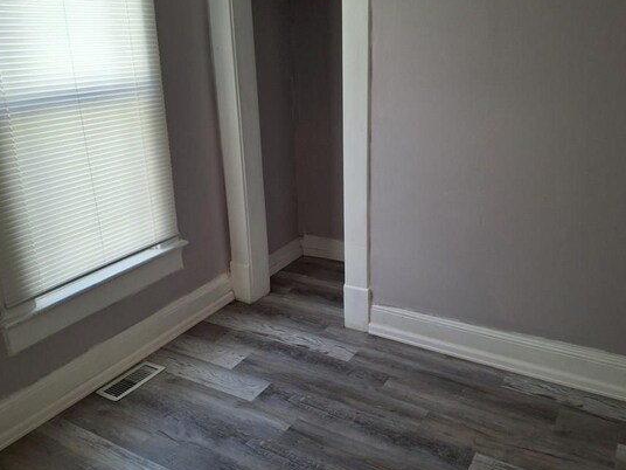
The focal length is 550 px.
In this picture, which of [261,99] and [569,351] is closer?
[569,351]

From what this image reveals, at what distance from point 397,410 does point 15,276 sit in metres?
1.59

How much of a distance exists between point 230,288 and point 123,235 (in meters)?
0.89

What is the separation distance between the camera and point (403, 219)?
2.60 metres

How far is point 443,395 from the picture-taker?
92.3 inches

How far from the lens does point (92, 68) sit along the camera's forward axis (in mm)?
2266

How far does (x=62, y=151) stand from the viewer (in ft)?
7.18

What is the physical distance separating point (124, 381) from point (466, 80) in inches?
79.1

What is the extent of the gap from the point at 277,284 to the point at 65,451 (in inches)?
64.8

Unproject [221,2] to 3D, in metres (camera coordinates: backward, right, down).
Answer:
(-2.75, -0.46, -1.16)

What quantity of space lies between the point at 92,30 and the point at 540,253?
206 cm

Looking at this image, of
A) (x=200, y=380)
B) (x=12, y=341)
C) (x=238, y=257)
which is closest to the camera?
(x=12, y=341)

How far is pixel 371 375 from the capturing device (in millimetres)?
2510

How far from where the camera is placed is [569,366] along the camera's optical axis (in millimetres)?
2364

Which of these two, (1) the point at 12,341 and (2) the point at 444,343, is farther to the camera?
(2) the point at 444,343

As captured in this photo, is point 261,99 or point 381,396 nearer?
point 381,396

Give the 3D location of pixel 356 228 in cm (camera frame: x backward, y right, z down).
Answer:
(-274, 22, -3)

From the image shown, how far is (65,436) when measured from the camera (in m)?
2.19

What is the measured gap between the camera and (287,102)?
365 cm

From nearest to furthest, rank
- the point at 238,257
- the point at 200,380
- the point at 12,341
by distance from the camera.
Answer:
1. the point at 12,341
2. the point at 200,380
3. the point at 238,257

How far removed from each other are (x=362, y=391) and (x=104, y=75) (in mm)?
1736

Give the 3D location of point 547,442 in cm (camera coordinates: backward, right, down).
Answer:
(-205, 88, 78)

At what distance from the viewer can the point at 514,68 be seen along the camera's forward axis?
216cm
